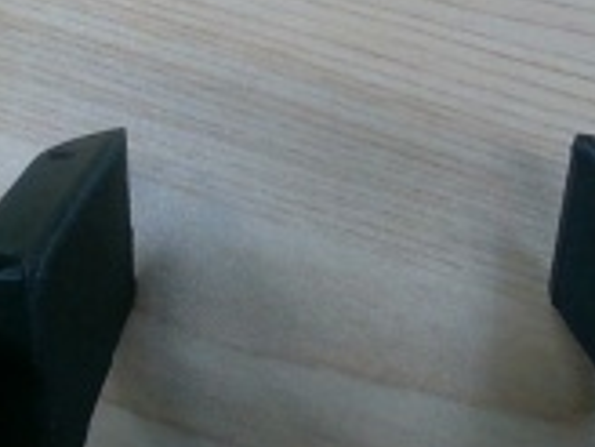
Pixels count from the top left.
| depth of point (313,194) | 4.7 inches. |
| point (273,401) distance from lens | 4.2 inches. |
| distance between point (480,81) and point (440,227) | 1.1 inches. |
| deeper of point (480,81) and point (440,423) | Point (480,81). |
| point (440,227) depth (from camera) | 4.6 inches. |
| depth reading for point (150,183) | 4.7 inches. |
